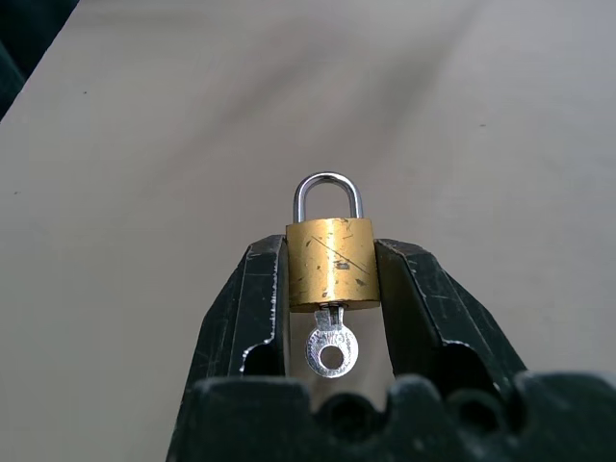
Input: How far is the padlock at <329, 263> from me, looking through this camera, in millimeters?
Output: 93 millimeters
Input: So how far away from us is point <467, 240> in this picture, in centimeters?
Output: 14.2 centimeters
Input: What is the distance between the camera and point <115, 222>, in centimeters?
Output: 15.2 centimeters
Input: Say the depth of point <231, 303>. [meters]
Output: 0.071 meters
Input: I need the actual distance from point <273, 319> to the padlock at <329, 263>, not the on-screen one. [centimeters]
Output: 3.2 centimeters
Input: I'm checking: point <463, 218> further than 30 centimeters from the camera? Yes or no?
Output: no
